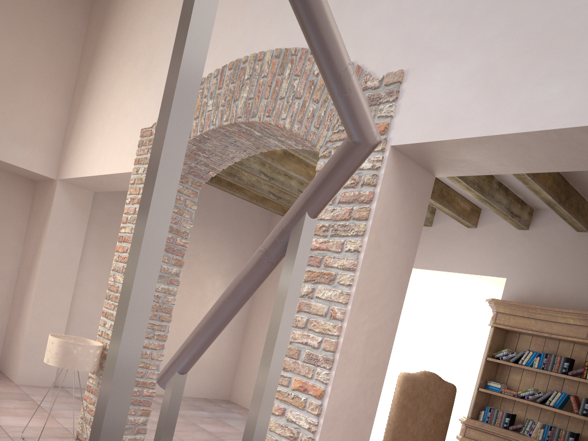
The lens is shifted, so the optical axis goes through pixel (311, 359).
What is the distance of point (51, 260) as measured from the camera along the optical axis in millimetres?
5615

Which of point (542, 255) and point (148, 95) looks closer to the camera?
point (148, 95)

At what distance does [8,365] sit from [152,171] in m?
6.20

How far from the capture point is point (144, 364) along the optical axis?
416 centimetres

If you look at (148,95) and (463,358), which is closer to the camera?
(148,95)

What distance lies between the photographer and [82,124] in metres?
5.18

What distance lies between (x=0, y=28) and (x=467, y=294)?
229 inches

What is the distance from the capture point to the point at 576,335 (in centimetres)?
416

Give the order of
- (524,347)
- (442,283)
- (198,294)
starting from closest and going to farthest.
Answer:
(524,347) < (442,283) < (198,294)

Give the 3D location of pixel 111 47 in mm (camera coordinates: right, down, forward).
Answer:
(-1873, -2919, 4876)

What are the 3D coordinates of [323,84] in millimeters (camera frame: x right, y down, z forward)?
(62, -1422, 2692)

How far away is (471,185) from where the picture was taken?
4064 mm

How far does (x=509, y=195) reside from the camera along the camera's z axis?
177 inches

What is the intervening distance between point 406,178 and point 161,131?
2.03 meters

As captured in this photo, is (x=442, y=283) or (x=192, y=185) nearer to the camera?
(x=192, y=185)

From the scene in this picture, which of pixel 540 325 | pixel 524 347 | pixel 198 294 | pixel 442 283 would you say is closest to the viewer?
pixel 540 325

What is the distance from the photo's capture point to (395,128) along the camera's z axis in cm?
234

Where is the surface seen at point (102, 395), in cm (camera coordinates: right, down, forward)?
(-26, 5, 66)

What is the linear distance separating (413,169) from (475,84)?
481mm

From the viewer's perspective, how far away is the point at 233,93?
10.8ft

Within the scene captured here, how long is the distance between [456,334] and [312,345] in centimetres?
646

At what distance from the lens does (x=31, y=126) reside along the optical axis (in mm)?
5296

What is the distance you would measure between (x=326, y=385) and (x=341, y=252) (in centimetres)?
63
